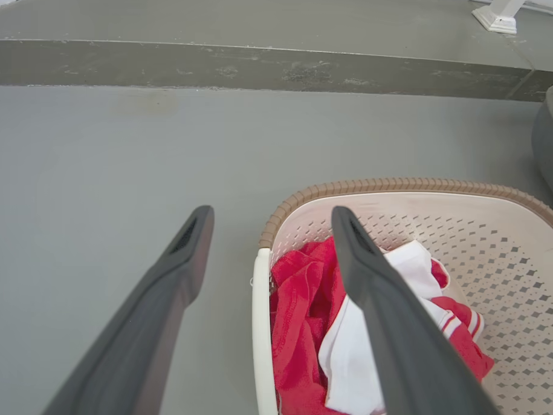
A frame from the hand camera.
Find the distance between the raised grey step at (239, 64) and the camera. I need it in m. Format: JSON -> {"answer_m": 0.448}
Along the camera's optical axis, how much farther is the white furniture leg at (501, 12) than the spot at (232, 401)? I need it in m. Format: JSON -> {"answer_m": 0.292}
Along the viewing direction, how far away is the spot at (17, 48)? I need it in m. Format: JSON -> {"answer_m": 0.373}
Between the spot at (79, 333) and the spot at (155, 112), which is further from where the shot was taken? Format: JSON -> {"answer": "spot at (155, 112)"}
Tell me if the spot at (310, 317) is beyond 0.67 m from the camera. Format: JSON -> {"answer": false}
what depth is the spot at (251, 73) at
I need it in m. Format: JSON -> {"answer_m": 0.466}
